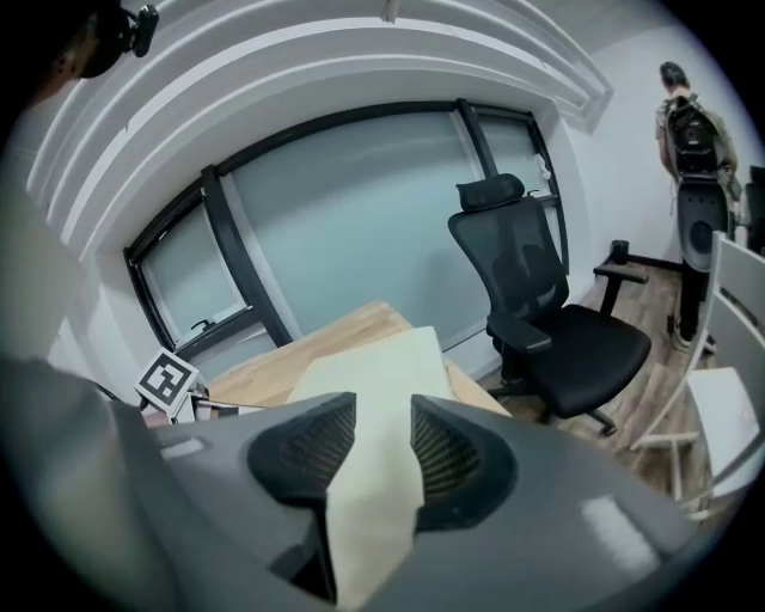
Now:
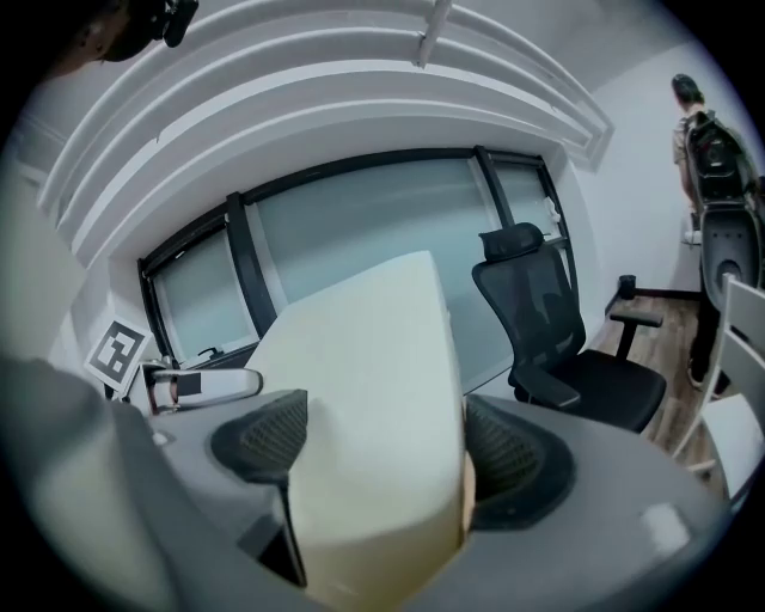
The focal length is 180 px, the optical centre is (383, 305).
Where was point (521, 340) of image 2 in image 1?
[499, 290]
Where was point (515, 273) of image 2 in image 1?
[494, 224]
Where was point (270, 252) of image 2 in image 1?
[248, 220]
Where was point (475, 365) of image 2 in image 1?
[459, 320]
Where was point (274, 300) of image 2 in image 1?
[255, 265]
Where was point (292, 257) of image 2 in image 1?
[270, 222]
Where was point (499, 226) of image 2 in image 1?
[481, 179]
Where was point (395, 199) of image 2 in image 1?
[371, 154]
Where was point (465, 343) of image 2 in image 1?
[449, 299]
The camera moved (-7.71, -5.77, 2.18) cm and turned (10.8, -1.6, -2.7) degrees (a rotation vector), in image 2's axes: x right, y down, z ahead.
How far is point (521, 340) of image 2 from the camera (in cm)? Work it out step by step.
In image 1: (499, 290)
Lens distortion: too large to triangulate
Depth by eye ≈ 65.8 cm
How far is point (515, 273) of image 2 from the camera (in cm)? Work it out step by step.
In image 1: (494, 224)
Lens distortion: too large to triangulate
Depth by eye ≈ 71.9 cm
